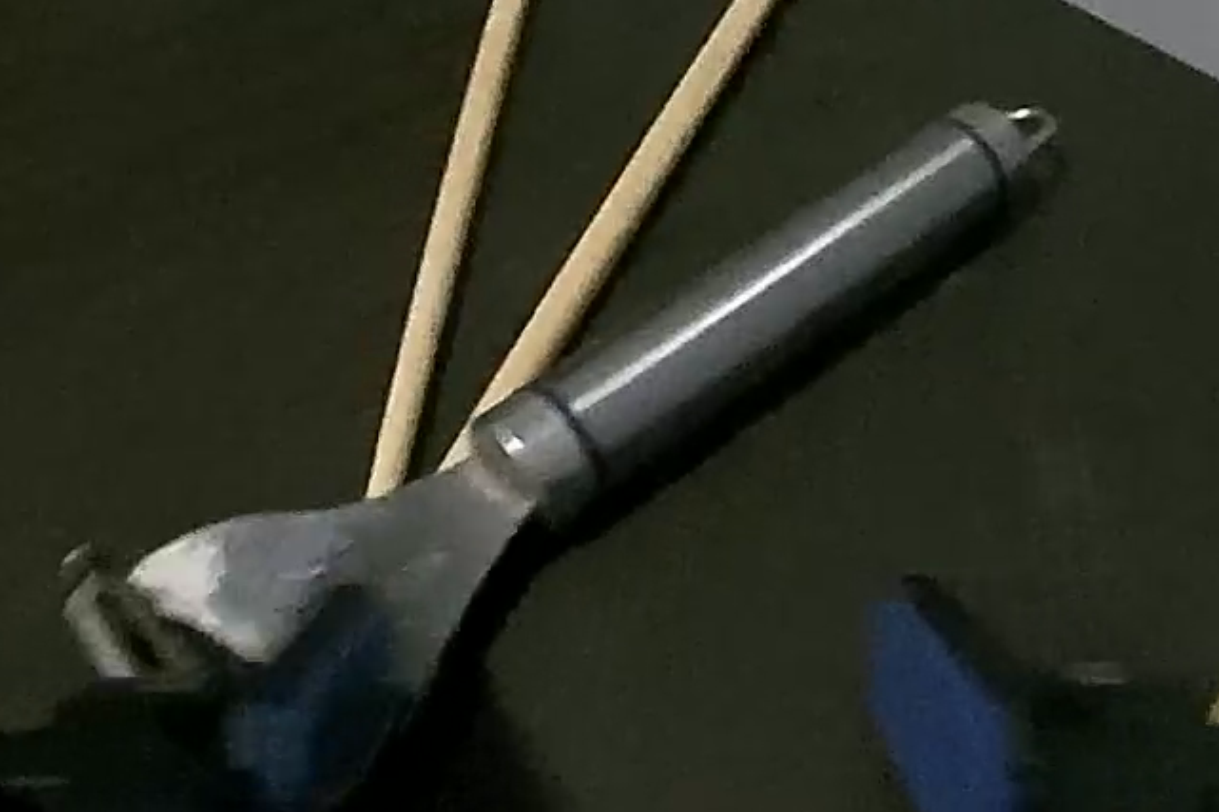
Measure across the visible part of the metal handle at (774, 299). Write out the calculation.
Actual size ≈ 1.7 cm
Opposite edges: (742, 253), (809, 348)
Size in pixels = sqrt((809 - 742)^2 + (348 - 253)^2) = 116 px
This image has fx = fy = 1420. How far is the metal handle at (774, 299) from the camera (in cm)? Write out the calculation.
Distance = focal length * actual size / size in pixels = 1420 * 1.7 / 116 = 20.8 cm
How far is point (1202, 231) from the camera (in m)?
0.228
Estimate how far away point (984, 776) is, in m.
0.097
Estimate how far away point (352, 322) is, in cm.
23.9
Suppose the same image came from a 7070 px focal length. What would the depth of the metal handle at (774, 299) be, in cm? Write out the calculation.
Distance = focal length * actual size / size in pixels = 7070 * 1.7 / 116 = 103.6 cm
